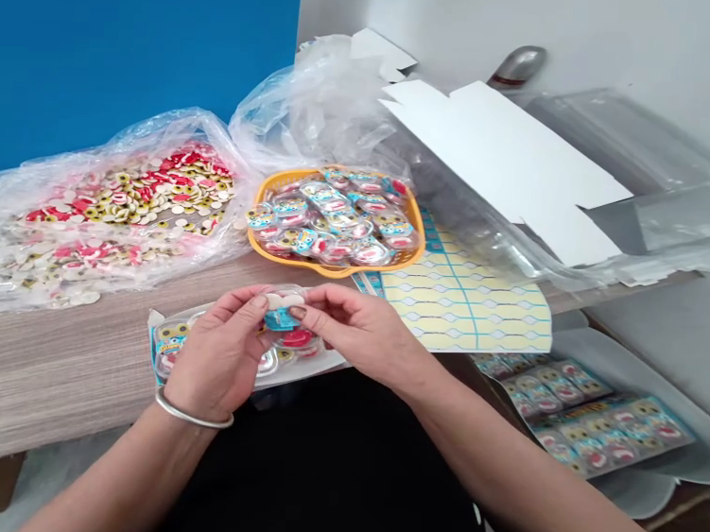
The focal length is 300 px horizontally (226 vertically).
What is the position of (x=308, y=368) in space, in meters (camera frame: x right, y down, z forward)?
(-0.055, 0.152, 0.351)

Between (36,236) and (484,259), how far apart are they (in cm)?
70.9

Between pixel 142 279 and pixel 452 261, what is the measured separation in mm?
490

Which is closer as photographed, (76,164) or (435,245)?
(76,164)

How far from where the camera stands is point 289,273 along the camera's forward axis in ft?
1.506

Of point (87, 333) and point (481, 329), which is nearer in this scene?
point (87, 333)

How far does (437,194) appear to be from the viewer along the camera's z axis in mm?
545

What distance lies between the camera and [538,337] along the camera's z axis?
0.538 metres

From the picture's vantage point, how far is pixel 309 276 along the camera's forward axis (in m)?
0.465

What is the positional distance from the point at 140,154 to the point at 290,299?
416 mm

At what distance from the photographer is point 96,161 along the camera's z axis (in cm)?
33.5

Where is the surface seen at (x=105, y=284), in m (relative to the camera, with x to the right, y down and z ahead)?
(-0.364, 0.043, 0.358)

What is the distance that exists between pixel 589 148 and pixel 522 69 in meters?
0.279

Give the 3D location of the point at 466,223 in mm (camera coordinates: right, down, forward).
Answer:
(159, -88, 513)

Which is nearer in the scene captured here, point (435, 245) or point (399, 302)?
point (399, 302)

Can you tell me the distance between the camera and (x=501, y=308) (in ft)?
1.714

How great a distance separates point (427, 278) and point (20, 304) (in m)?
0.605

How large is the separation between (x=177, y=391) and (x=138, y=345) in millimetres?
217

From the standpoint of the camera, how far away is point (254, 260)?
0.460 metres

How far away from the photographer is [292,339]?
283 mm

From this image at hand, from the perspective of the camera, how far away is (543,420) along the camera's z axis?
743 millimetres
